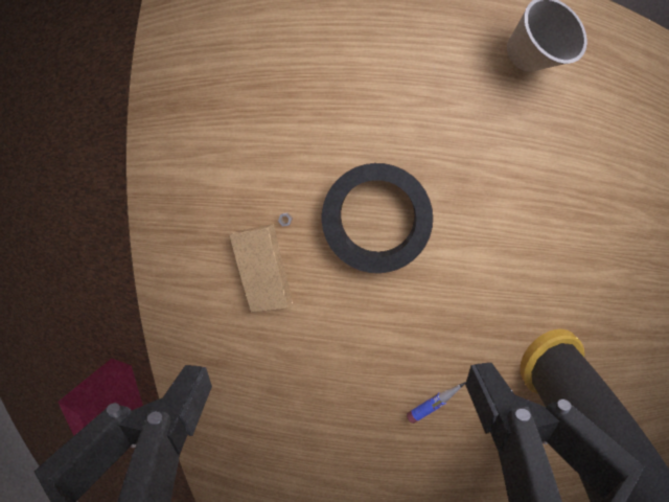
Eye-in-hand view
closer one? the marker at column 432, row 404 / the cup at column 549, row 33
cup
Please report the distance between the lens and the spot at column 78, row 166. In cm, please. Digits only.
138.8
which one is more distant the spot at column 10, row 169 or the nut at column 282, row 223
spot at column 10, row 169
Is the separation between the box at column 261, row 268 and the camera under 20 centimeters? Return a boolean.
false
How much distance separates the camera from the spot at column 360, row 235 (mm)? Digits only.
349
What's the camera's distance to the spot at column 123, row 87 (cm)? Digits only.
124.4
